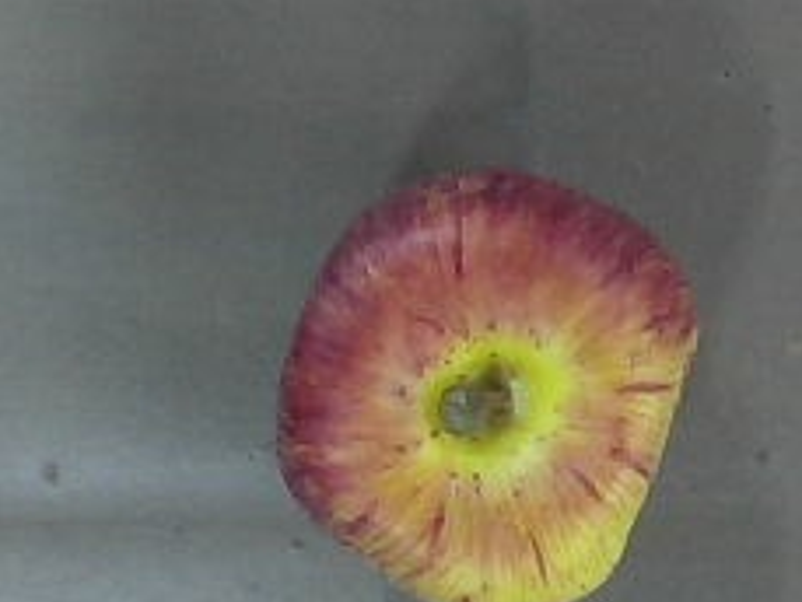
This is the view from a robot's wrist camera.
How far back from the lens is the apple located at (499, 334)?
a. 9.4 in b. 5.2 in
a
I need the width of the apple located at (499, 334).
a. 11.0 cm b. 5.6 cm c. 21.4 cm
b
